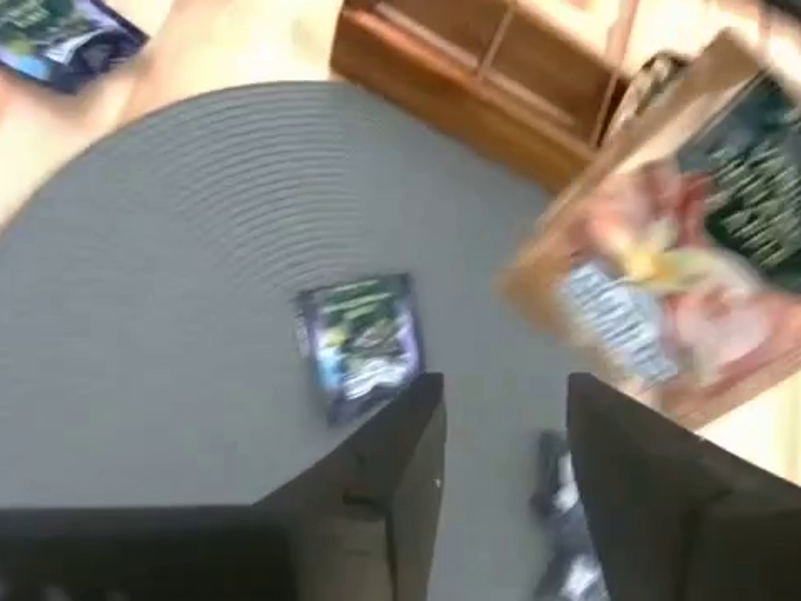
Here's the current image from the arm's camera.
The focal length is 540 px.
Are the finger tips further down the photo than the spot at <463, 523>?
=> No.
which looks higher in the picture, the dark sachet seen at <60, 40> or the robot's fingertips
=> In the picture, the dark sachet seen at <60, 40> appears higher than the robot's fingertips.
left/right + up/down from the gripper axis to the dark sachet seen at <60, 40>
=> To line the gripper up with the dark sachet seen at <60, 40> in its own frame, it should move 8.5 inches left and 3.4 inches up.
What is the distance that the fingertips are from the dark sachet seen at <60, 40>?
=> Around 12.2 inches to the dark sachet seen at <60, 40>.
